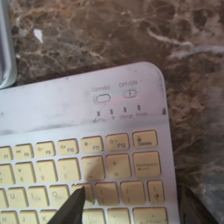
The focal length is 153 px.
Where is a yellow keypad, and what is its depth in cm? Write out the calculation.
Position in the image: (9, 181)
Endpoints: (1, 164), (5, 185)
Apparent size = √((5 − 1)² + (185 − 164)²) = 21 px
Real size ≈ 1.4 cm
Distance from the camera = focal length × real size / apparent size = 153 × 1.4 / 21 = 10.2 cm
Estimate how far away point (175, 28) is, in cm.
8.4
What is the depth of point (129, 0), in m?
0.09
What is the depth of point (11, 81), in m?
0.10
